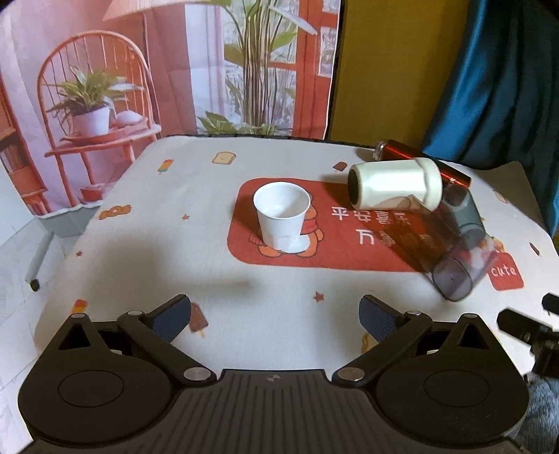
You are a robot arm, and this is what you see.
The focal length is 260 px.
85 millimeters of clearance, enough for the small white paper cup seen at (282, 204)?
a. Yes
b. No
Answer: a.
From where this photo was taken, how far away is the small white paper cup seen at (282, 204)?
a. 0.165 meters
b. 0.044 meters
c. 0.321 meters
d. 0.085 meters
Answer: c.
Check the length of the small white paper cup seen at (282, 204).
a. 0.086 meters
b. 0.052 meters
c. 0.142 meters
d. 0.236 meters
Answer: a.
